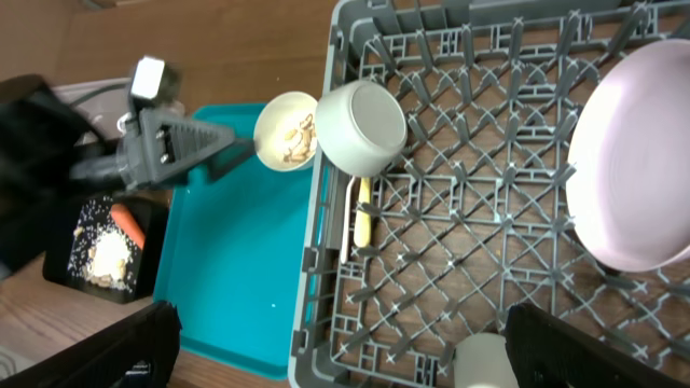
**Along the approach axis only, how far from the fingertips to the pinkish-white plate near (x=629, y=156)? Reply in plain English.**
Measured along the approach axis, the fingertips are short of the pinkish-white plate near (x=629, y=156) by 0.222 m.

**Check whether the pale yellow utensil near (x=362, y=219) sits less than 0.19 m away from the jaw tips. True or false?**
false

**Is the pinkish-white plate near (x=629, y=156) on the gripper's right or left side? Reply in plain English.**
To bring the tool in line with the pinkish-white plate near (x=629, y=156), nudge it right.

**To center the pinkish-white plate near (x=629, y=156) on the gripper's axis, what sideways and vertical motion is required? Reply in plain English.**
To line the gripper up with the pinkish-white plate near (x=629, y=156) in its own frame, it should move 0.253 m to the right and 0.028 m down.

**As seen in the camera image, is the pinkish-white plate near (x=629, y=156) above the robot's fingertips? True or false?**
True.

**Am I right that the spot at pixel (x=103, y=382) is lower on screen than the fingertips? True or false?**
True.

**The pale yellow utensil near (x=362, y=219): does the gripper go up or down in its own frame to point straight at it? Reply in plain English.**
To aim directly at the pale yellow utensil near (x=362, y=219), the end effector must shift, in its own frame, down.

